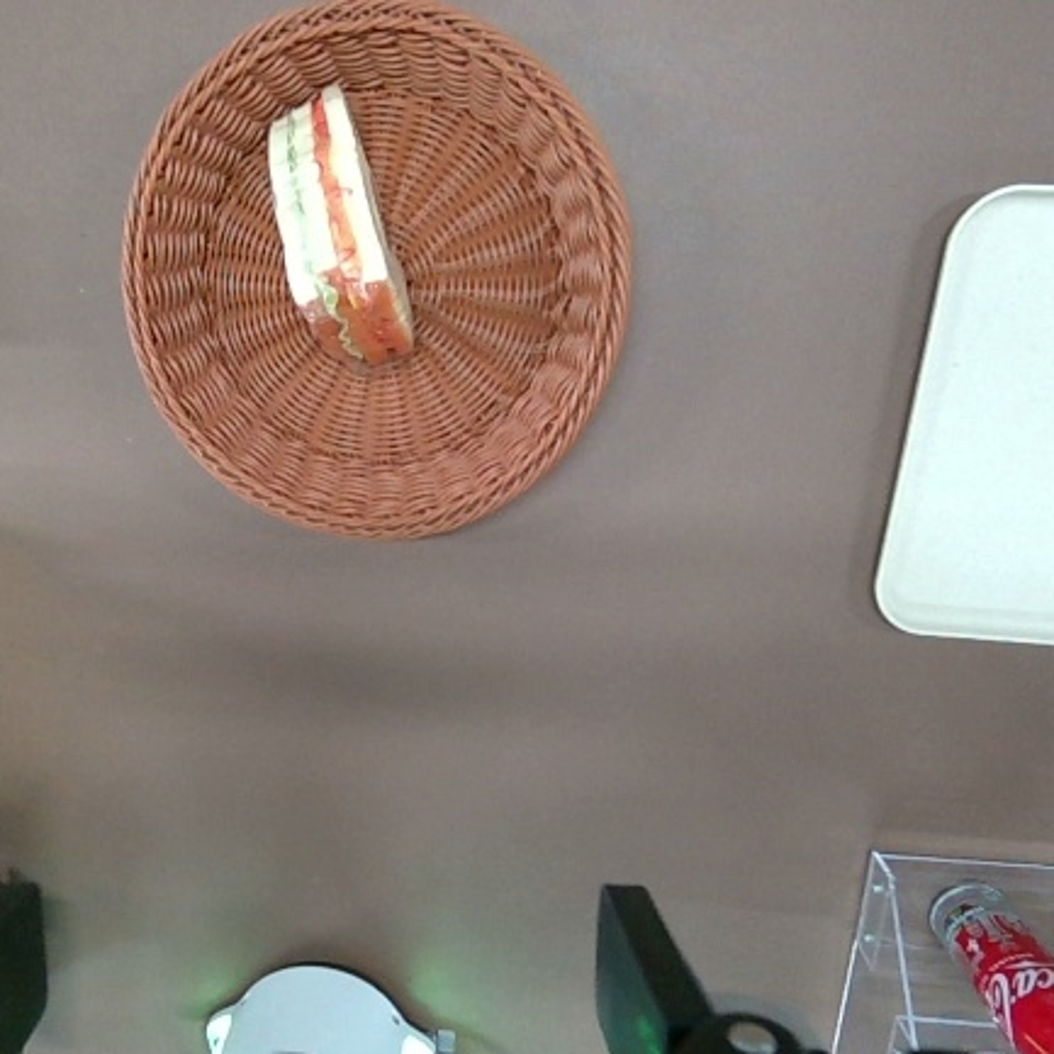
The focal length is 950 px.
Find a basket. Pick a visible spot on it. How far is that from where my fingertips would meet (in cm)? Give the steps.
Where the fingertips would meet: at (328, 899), depth ≈ 16.3 cm
Basket: at (497, 188), depth ≈ 55.4 cm
Forward = object depth - fingertip depth = 55.4 - 16.3 = 39.1 cm
Right of the fingertips ≈ 7.1 cm
Down from the fingertips ≈ -29.3 cm
Total distance = √(forward² + right² + down²) = √(39.1² + 7.1² + (-29.3)²) = 49.4 cm
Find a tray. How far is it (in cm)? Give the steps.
Position in the image: (1028, 534)
Edges: (1022, 640), (1034, 185)
Span in the image = √((1034 - 1022)² + (640 - 185)²) = 455 px
True span ≈ 27.2 cm
Depth = focal length × true span / span in the image = 950 × 27.2 / 455 = 56.8 cm
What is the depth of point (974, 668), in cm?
61.3
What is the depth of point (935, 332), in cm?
55.3
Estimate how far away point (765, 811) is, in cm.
66.3
